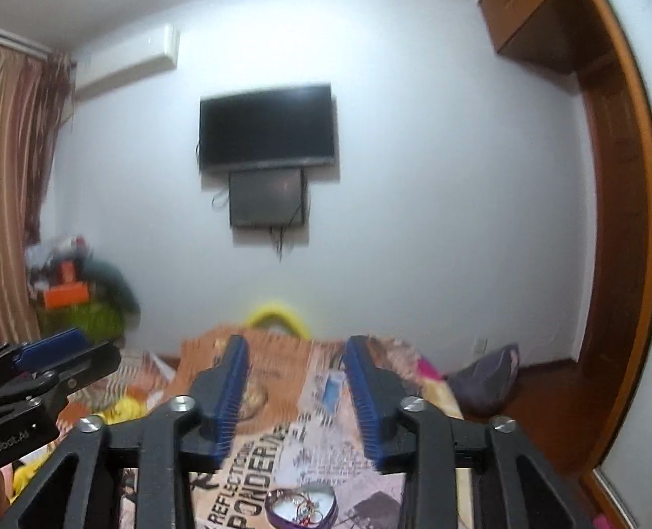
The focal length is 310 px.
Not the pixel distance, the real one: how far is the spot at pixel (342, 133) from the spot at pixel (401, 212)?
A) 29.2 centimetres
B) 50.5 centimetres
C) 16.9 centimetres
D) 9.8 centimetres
B) 50.5 centimetres
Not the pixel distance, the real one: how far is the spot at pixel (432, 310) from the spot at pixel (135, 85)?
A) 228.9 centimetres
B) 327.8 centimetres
A) 228.9 centimetres
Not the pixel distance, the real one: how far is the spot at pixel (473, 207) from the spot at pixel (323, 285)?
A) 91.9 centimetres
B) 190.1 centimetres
A) 91.9 centimetres
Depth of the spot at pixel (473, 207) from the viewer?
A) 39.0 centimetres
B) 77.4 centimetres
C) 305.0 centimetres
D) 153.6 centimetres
D) 153.6 centimetres
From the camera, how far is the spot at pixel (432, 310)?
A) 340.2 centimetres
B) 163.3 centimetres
B) 163.3 centimetres
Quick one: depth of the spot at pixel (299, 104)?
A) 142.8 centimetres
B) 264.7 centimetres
A) 142.8 centimetres
